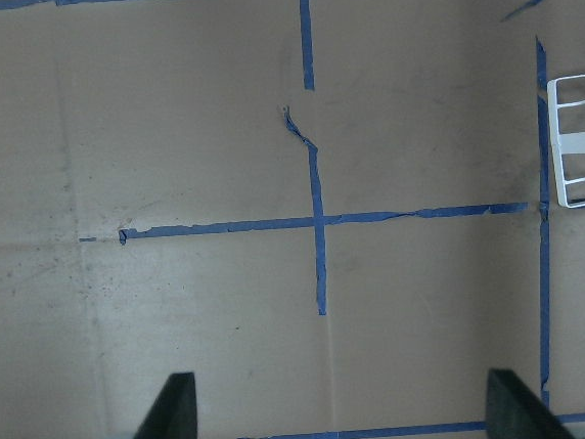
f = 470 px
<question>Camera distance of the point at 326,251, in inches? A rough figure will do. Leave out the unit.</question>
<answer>20</answer>
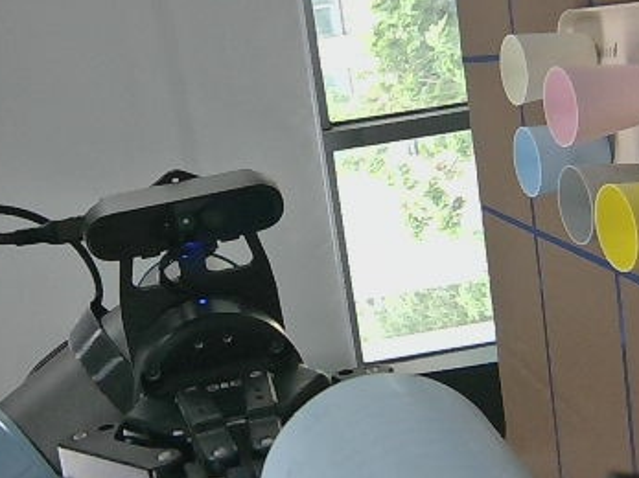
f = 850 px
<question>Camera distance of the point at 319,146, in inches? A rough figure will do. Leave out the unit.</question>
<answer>97</answer>
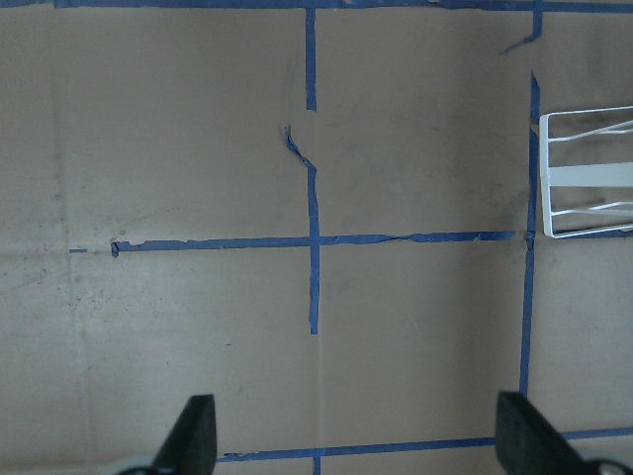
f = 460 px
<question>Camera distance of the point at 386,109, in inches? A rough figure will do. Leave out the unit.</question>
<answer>19</answer>
